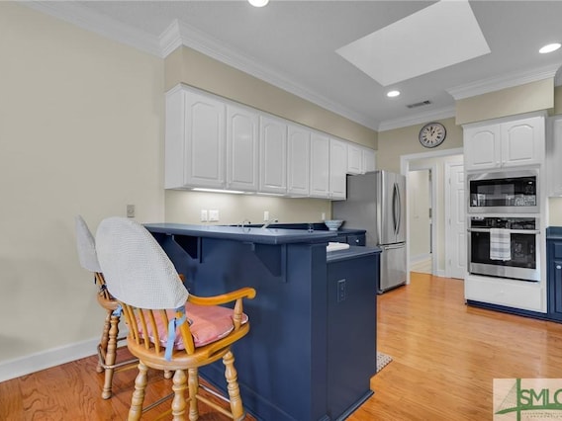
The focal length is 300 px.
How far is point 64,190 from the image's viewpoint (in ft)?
7.75

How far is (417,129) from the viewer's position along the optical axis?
500 cm

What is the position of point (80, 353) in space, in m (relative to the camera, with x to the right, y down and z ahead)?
(-1.60, 1.14, 2.42)

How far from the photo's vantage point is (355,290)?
183 cm

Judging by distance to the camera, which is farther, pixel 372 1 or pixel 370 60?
pixel 370 60

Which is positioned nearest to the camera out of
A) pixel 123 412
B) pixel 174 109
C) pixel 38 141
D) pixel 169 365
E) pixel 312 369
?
pixel 169 365

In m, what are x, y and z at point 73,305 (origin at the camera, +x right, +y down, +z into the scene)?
(-1.65, 0.76, 2.41)

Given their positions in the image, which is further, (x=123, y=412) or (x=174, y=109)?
(x=174, y=109)

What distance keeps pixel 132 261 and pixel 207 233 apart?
0.43 metres

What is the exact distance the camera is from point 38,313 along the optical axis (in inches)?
88.3

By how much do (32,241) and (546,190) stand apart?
4955mm

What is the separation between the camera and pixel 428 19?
104 inches

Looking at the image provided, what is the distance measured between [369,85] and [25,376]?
4.37m

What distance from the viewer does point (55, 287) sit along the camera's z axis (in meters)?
2.32

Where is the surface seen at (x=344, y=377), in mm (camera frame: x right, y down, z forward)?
(367, 959, 1757)

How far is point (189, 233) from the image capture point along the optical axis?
5.45 ft

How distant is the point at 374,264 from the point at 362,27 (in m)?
2.05

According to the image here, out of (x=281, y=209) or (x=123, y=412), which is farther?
(x=281, y=209)

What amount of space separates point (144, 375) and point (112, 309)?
0.65m

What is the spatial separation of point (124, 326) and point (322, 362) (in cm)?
194

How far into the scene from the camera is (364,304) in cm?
192

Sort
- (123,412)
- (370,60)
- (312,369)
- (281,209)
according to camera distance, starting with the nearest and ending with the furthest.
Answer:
1. (312,369)
2. (123,412)
3. (370,60)
4. (281,209)

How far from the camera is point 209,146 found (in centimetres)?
287
